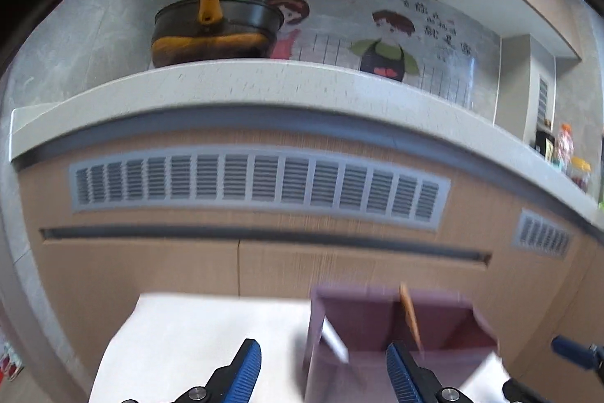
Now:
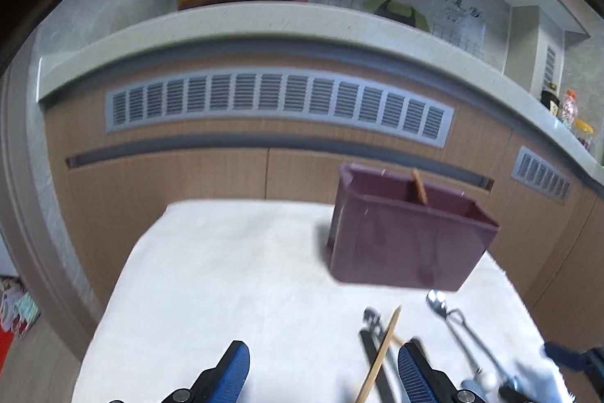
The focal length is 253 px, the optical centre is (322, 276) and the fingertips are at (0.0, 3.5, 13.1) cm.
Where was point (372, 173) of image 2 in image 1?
[351, 296]
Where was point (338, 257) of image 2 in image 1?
[313, 387]
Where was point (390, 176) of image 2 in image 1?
[373, 297]
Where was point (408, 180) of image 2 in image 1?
[395, 299]
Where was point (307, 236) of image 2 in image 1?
[281, 352]
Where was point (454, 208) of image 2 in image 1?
[446, 321]
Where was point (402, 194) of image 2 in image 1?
[387, 314]
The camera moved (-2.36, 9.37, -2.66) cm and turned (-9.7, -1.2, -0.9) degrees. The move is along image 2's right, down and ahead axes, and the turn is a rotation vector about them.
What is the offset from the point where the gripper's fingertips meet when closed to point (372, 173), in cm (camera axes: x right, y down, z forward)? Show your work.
Match in image 1: (351, 296)
Lens distortion: too large to triangulate
Depth by eye: about 26.6 cm
Right of the camera: about 5.6 cm
Down from the camera: about -11.7 cm
From the fingertips = (right, down, depth) - fingertips = (5.6, -11.7, 26.6) - (0.0, 3.5, 13.1) = (5.6, -15.2, 13.5) cm
Between the fingers? no
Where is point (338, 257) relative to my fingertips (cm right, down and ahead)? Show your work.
Match in image 1: (313, 387)
Lens distortion: too large to triangulate
Depth by eye: about 26.2 cm
Right of the camera = (x - centre x) * depth / focal length = (338 - 322) * 26.2 / 253 = 1.7 cm
Down from the camera = (y - centre y) * depth / focal length = (257 - 276) * 26.2 / 253 = -2.0 cm
From the fingertips = (right, down, depth) - fingertips = (1.7, -2.0, 26.2) - (0.0, 3.5, 13.1) = (1.7, -5.5, 13.1) cm
Between the fingers? no
